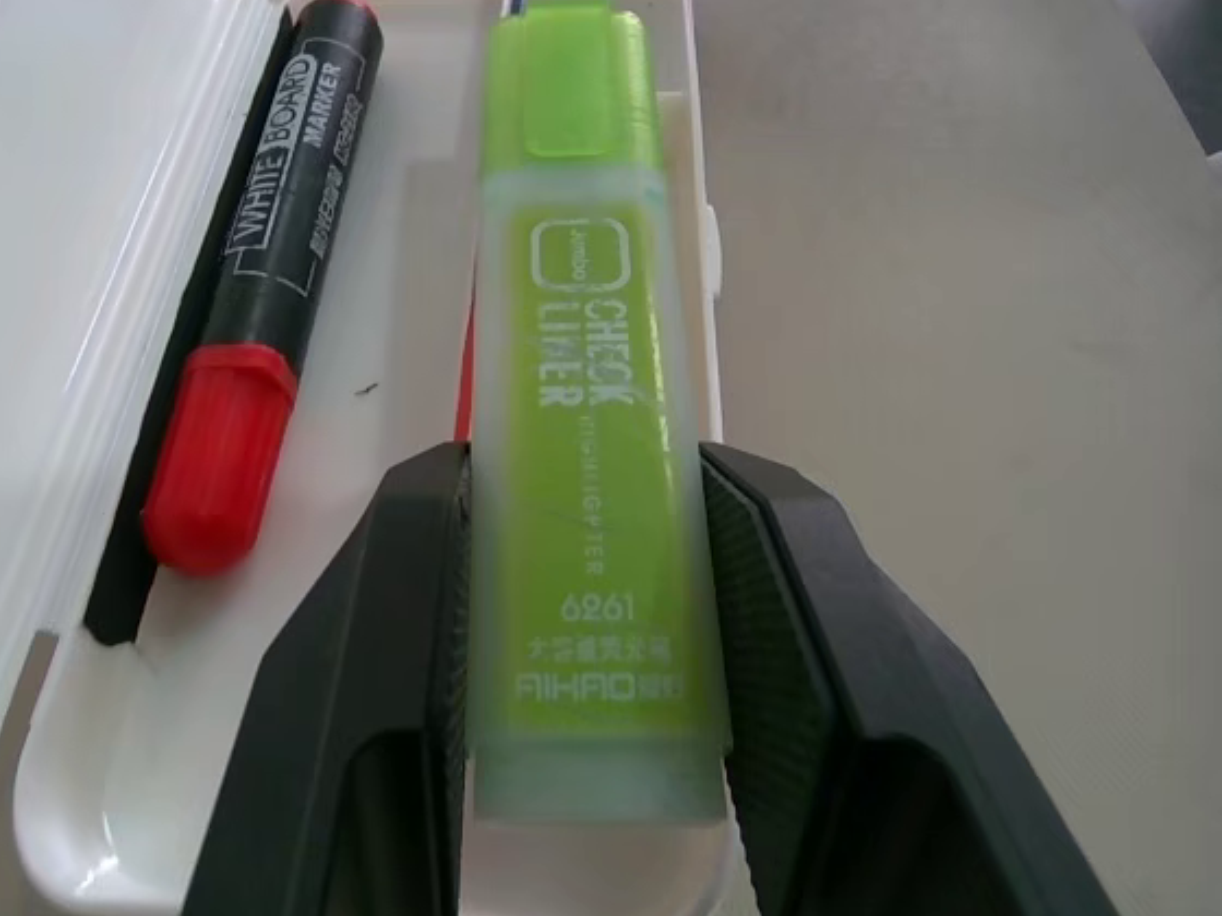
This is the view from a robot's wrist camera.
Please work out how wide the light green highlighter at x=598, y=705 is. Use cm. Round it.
2 cm.
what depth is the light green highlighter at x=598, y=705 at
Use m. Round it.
0.08 m.
